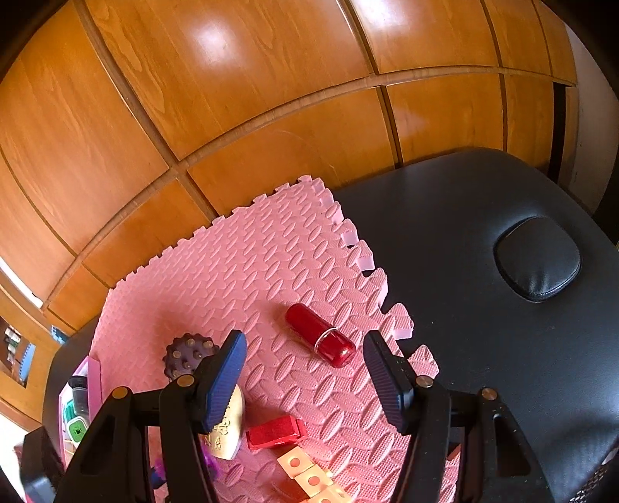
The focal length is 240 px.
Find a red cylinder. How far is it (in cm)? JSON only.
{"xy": [321, 336], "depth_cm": 18.1}
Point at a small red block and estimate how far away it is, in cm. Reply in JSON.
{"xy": [284, 430], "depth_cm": 13.3}
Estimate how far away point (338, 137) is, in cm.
37.2
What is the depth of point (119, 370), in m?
0.270
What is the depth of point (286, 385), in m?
0.188
